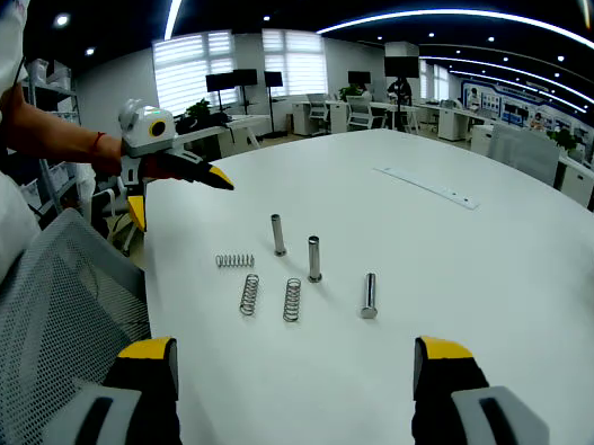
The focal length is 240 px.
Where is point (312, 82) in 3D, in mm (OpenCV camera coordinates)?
(366, -3251, 4839)

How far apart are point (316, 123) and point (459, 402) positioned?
5005 millimetres

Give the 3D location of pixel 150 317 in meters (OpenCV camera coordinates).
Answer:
(-0.183, 0.117, 0.239)

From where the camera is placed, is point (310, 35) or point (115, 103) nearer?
point (115, 103)

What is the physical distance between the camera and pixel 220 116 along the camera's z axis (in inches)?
83.50

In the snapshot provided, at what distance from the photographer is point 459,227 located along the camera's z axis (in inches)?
13.92

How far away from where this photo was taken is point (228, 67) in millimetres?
3837

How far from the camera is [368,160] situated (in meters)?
0.686

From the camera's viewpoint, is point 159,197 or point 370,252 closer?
point 370,252

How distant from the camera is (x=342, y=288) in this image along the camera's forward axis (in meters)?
0.269

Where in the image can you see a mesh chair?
[45,325]

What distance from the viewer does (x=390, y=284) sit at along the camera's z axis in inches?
10.44

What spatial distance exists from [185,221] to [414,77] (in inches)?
145.94

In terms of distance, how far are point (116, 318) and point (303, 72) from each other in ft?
18.616

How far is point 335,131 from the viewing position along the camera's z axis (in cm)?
396.7

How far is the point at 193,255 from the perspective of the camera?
0.347 m

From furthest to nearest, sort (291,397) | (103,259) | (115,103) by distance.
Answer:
(115,103)
(103,259)
(291,397)

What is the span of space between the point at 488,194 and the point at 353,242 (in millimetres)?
438
